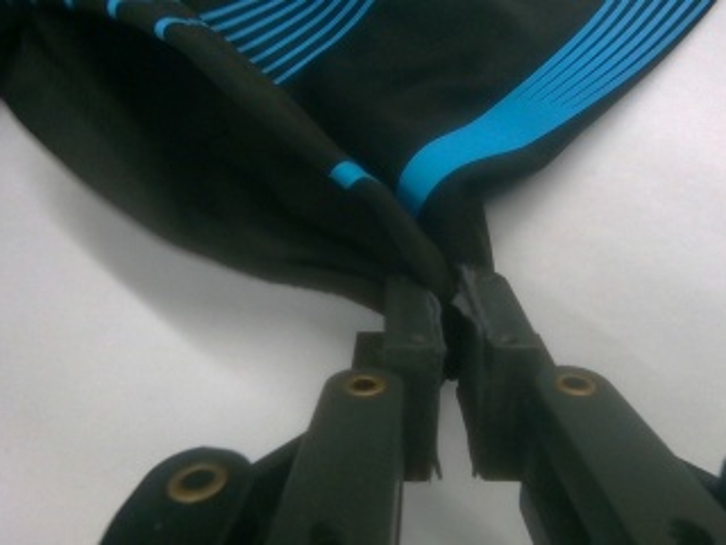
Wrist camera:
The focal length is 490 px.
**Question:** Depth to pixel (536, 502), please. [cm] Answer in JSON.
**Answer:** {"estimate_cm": 6.8}

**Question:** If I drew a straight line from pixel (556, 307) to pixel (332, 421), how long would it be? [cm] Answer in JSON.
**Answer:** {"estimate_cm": 8.9}

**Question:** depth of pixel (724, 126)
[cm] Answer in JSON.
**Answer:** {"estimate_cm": 14.7}

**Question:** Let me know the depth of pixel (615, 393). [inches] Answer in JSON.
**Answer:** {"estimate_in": 2.6}

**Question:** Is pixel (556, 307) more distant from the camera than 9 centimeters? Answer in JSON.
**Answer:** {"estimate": true}

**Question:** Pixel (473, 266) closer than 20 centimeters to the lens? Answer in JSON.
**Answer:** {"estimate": true}

